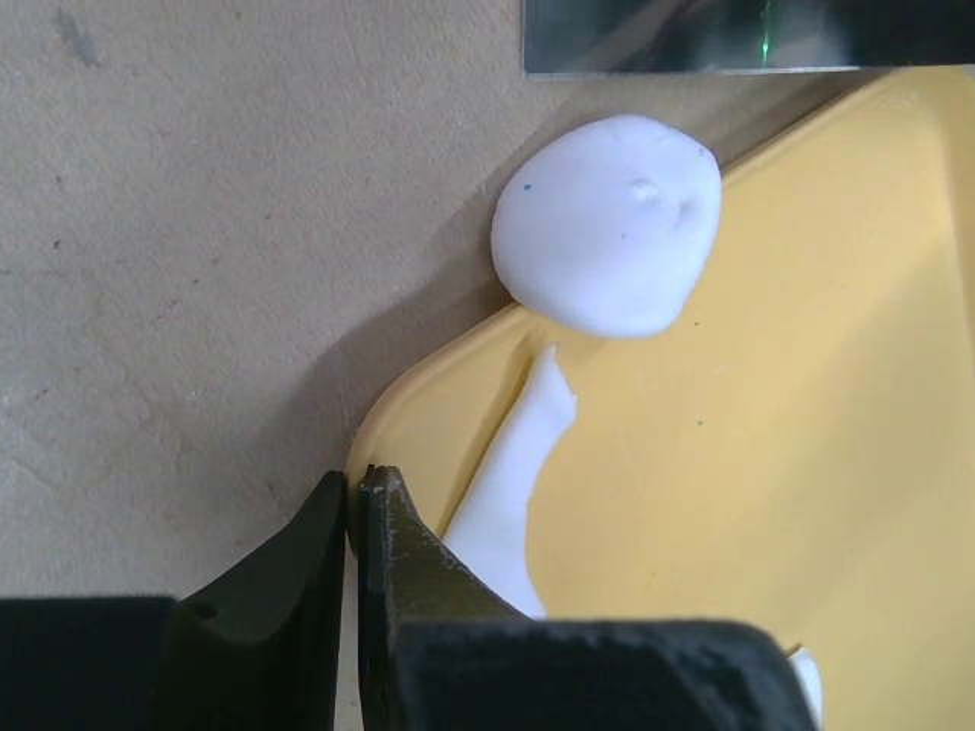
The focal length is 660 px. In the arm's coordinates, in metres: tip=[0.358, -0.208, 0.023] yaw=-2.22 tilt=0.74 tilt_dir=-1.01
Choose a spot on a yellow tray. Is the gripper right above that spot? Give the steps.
Yellow tray: pixel (786, 480)
Where the gripper would land: (357, 469)
Error right in the picture ≈ 0.144 m
Error up in the picture ≈ -0.019 m
Picture right, in the arm's axes = (cos(yaw), sin(yaw)) = (cos(-2.22), sin(-2.22)) = (-0.605, -0.797)
Picture up, in the arm's axes = (-sin(yaw), cos(yaw)) = (0.797, -0.605)
Move = error right · picture right + error up · picture up = 0.144 · (-0.605, -0.797) + (-0.019) · (0.797, -0.605) = (-0.102, -0.103) m
Target = tip + move = (0.358, -0.208) + (-0.102, -0.103) = (0.256, -0.311) m
Distance to move = √((-0.102)² + (-0.103)²) = 0.145 m
Lined up (within 0.02 m)? 0.145 ≥ 0.02, so no
